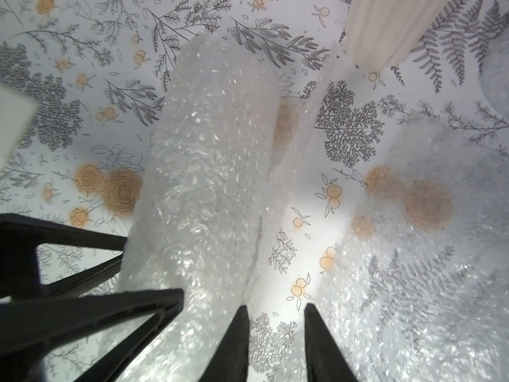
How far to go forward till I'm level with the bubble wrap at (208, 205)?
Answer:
65 mm.
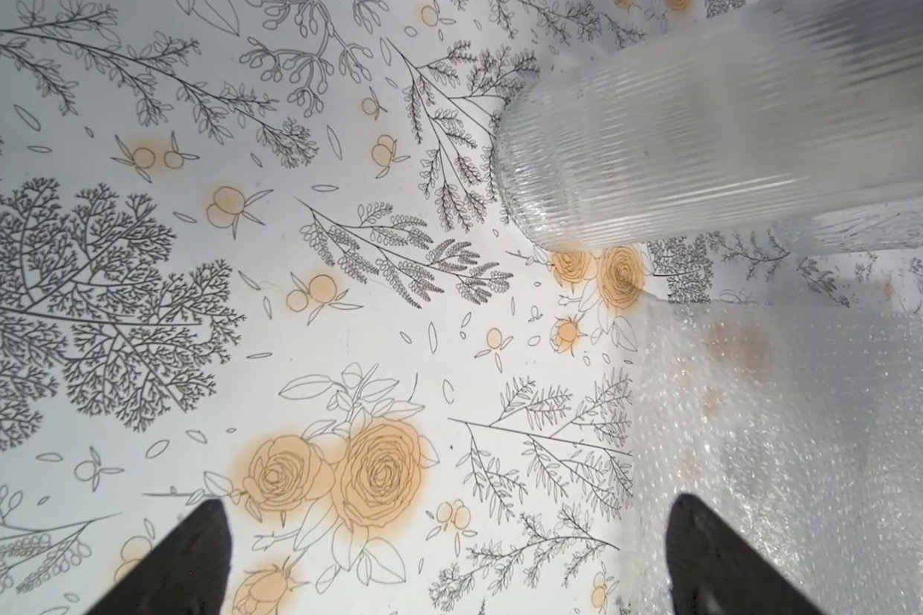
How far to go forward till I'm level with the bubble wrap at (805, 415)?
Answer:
229 mm.
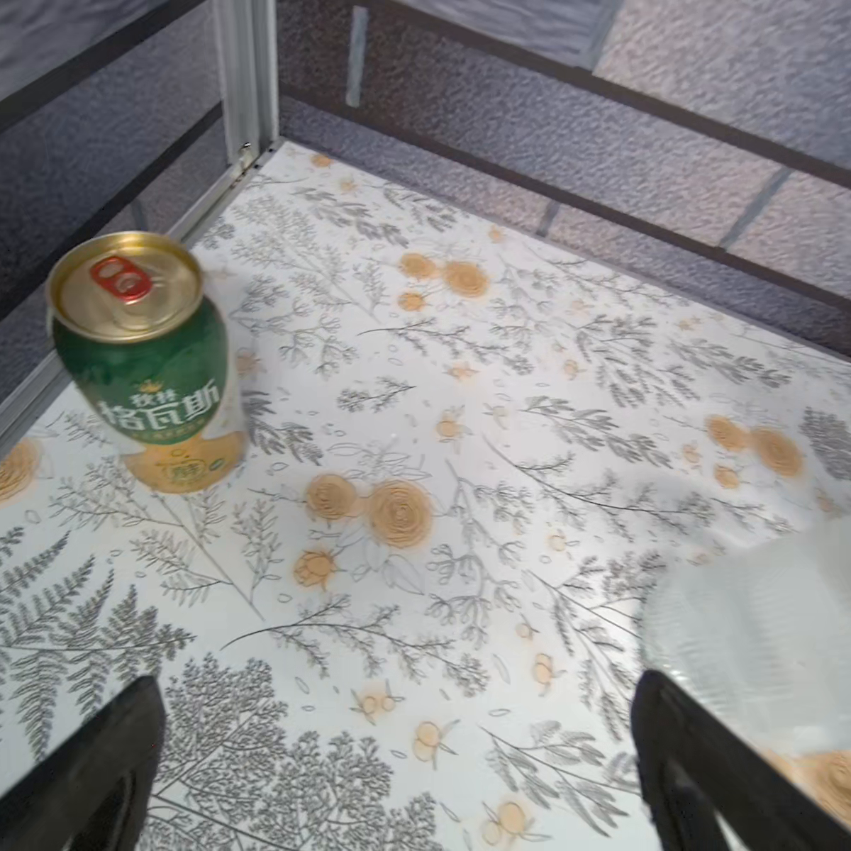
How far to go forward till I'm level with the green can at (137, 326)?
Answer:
107 mm.
